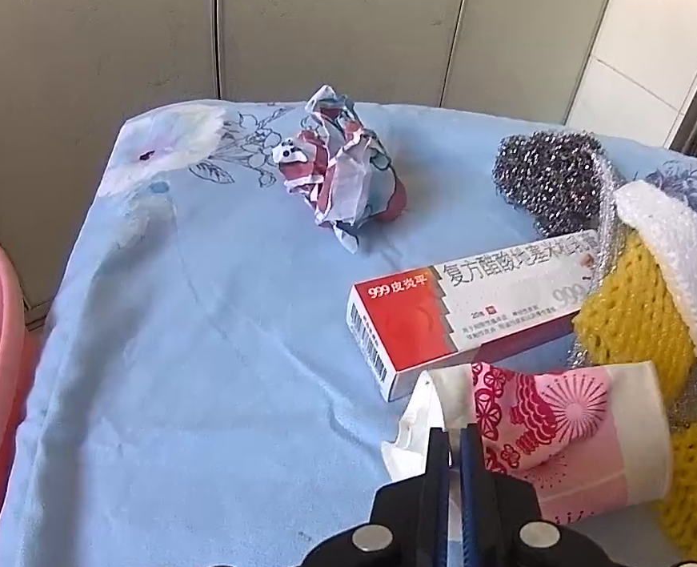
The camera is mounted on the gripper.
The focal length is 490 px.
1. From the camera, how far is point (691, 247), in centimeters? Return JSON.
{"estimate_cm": 15.8}
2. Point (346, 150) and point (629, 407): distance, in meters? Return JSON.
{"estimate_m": 0.148}
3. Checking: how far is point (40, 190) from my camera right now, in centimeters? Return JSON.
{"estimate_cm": 61.1}
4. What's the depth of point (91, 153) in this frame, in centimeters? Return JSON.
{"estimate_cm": 62.2}
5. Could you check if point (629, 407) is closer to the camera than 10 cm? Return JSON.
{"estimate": false}
